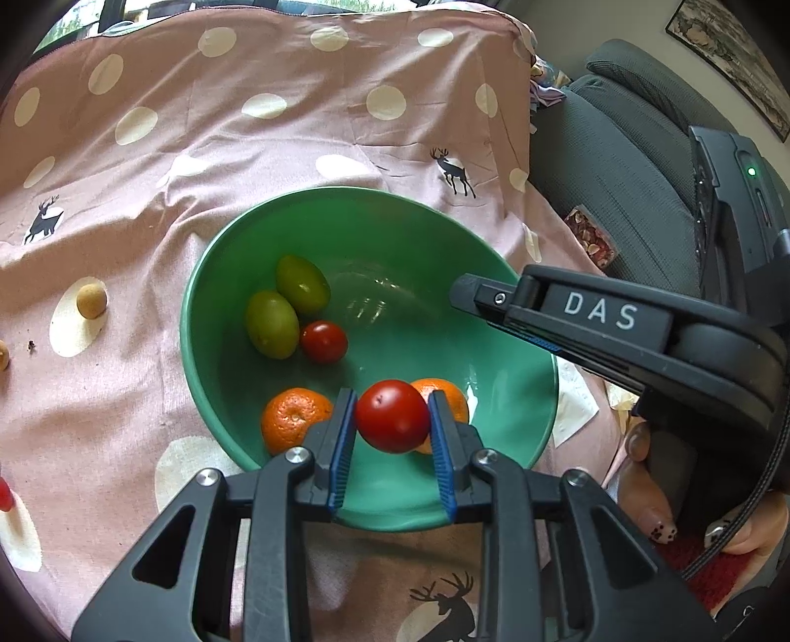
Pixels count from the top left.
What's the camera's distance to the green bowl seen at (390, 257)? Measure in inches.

approximately 9.1 in

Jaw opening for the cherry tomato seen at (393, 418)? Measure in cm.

approximately 2.7 cm

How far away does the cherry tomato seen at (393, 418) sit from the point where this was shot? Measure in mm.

approximately 104 mm

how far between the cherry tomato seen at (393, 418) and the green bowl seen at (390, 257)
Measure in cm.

approximately 15.3 cm

